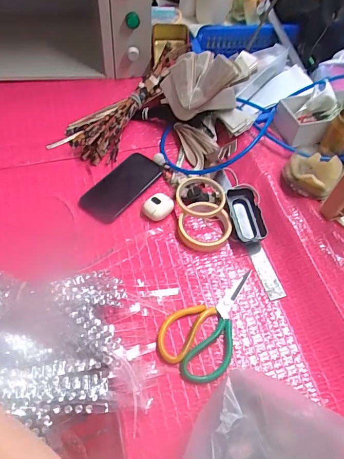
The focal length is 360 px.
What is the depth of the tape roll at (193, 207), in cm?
64.6
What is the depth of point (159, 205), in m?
0.62
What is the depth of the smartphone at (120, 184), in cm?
66.7
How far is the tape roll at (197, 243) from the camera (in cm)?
61.9
